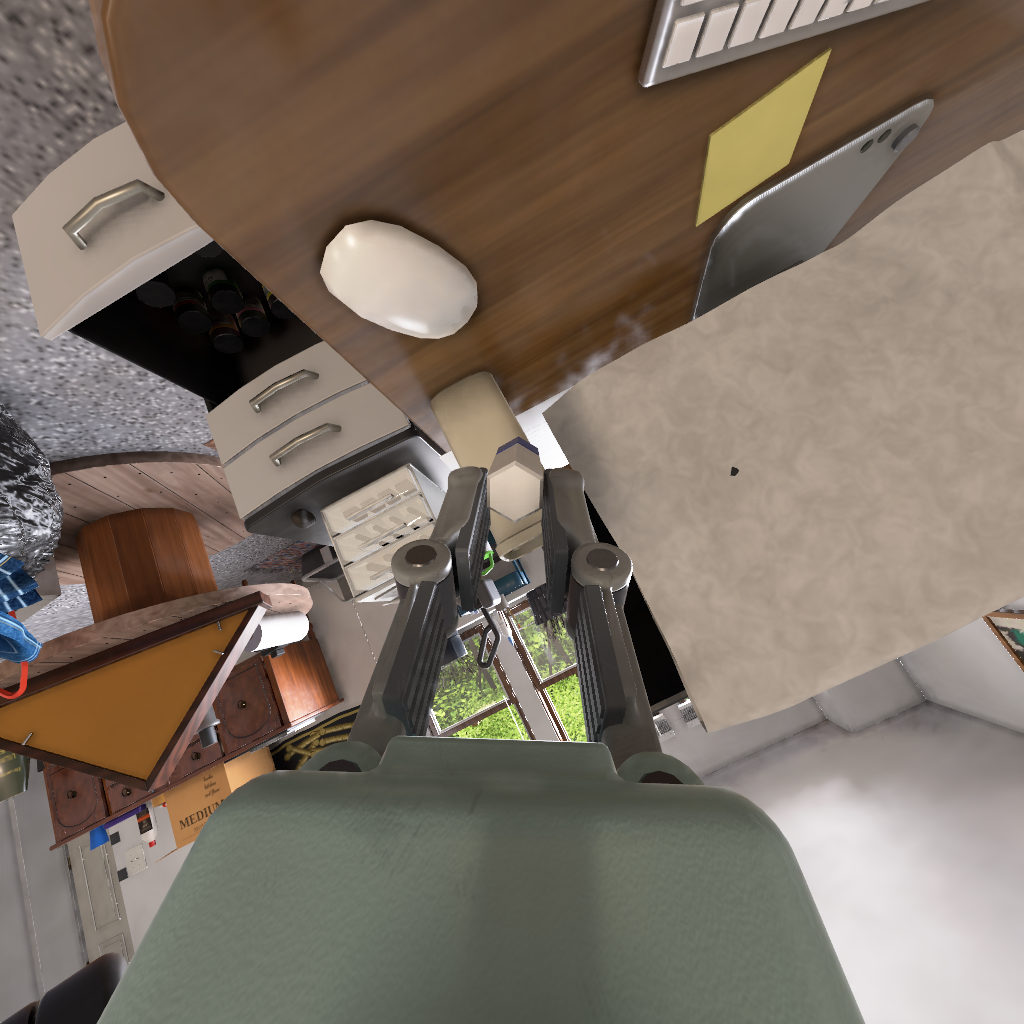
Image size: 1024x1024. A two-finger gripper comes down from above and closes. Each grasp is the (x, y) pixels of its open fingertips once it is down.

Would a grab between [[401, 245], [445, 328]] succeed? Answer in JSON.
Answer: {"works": false, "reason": "finger_hits_object"}

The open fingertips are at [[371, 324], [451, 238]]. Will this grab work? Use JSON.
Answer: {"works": true}

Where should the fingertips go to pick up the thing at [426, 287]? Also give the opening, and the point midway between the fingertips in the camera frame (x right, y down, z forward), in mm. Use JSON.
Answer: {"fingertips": [[375, 329], [443, 224]], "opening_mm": 78, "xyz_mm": [-64, -139, 247]}

